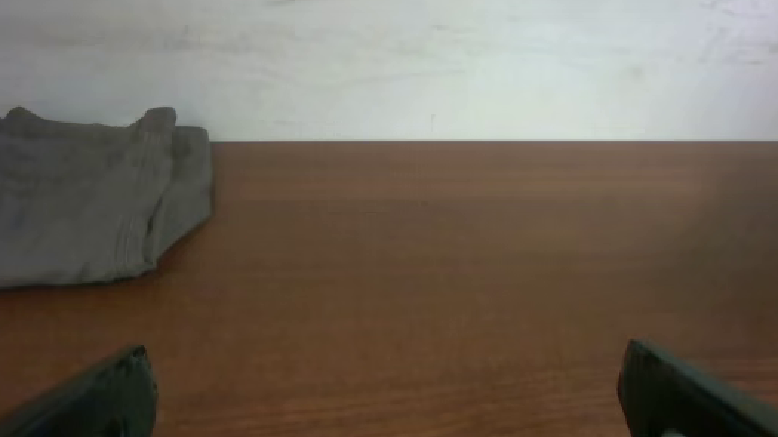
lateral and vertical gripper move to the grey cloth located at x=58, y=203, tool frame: 29 cm left, 11 cm down
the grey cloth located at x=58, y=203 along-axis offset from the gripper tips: 30 cm
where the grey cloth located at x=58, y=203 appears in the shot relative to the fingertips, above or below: above
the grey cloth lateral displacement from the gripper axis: 29 cm left
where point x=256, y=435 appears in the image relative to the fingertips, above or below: below
